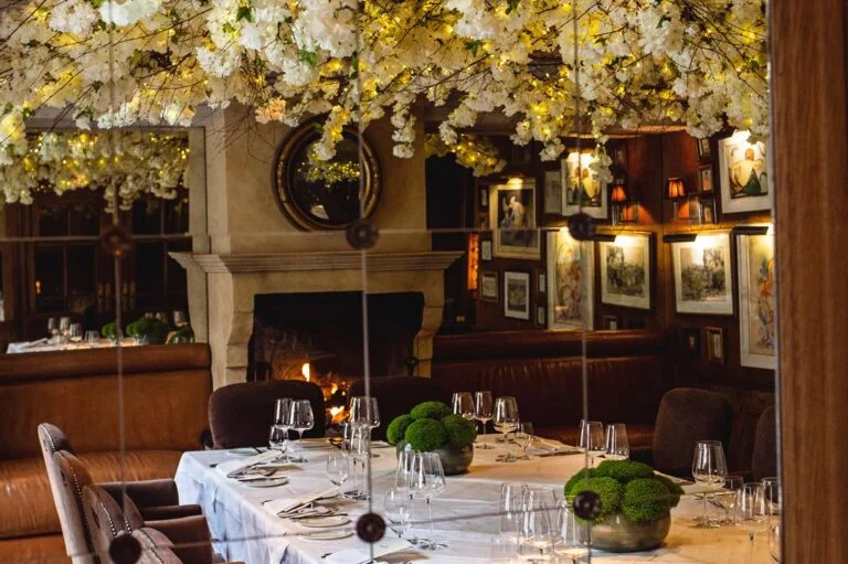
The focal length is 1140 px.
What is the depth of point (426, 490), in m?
3.061
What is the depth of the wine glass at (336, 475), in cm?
349.4
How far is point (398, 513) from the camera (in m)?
3.049
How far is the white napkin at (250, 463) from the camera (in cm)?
416.4
